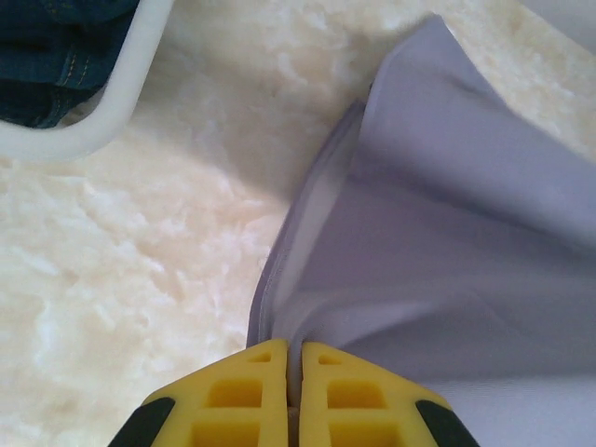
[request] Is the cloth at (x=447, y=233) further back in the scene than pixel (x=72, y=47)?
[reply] yep
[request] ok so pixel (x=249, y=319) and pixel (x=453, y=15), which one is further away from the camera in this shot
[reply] pixel (x=453, y=15)
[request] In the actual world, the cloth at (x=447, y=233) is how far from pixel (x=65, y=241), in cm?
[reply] approx. 28.6 centimetres
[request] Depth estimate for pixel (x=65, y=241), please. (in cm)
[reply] approx. 24.3 centimetres
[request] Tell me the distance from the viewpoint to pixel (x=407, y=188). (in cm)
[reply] approx. 31.4 centimetres
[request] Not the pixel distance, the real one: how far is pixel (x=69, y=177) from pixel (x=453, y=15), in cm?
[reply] approx. 39.2 centimetres
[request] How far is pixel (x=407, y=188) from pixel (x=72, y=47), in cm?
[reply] approx. 25.5 centimetres
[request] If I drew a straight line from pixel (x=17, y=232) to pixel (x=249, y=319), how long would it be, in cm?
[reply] approx. 16.5 centimetres
